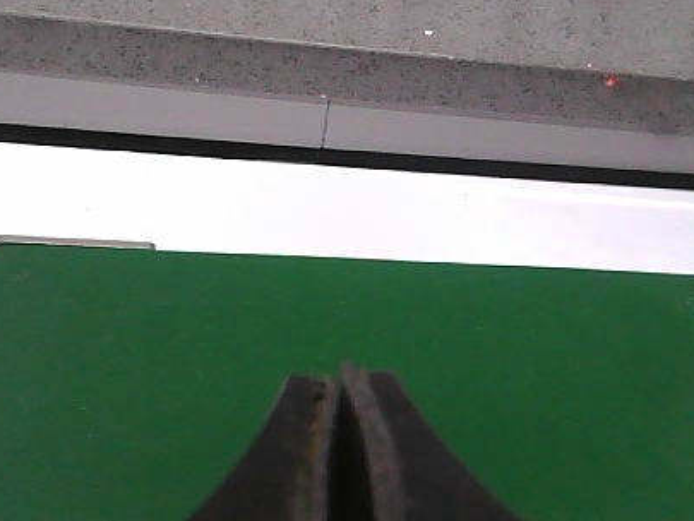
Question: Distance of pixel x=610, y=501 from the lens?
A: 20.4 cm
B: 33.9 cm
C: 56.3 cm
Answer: B

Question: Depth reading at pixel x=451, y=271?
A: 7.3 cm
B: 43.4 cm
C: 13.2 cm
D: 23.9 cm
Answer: B

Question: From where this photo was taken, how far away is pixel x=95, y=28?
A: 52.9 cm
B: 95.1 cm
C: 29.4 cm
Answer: A

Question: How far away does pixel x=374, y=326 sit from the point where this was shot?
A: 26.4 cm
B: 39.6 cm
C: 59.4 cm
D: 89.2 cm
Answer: B

